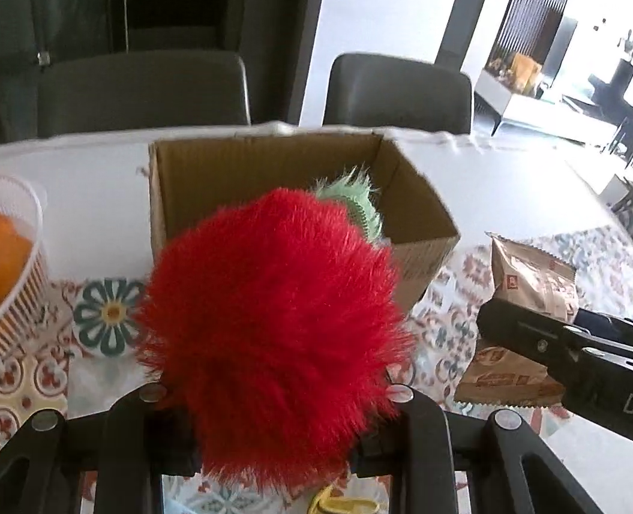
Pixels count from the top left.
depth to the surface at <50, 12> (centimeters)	88.1
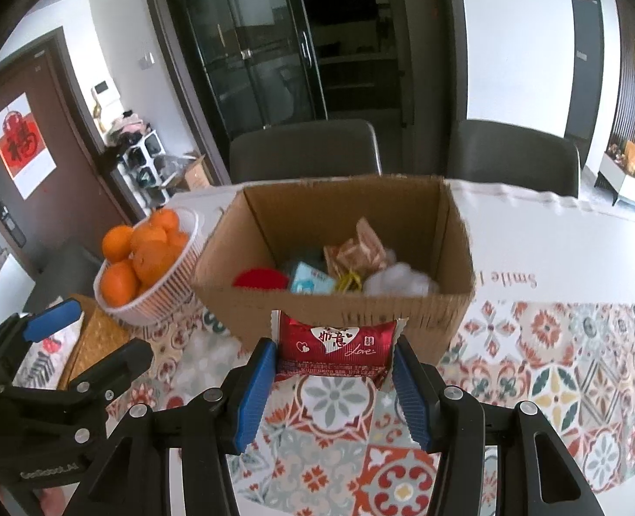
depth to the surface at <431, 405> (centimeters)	6.2
